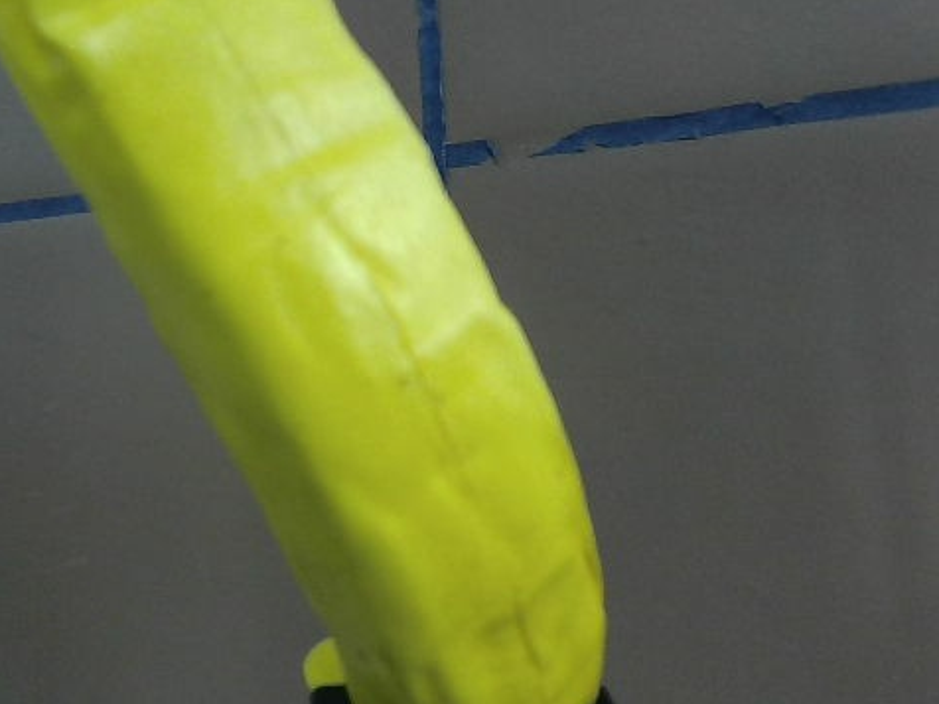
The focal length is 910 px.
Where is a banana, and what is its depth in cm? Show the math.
Location: (253, 172)
Edges: (142, 296), (421, 144)
Size in pixels = √((421 - 142)² + (296 - 144)²) = 318 px
True size ≈ 4.2 cm
Distance from the camera = focal length · true size / size in pixels = 910 · 4.2 / 318 = 12.0 cm
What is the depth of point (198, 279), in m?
0.11
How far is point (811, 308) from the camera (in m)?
0.32
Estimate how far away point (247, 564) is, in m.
0.39
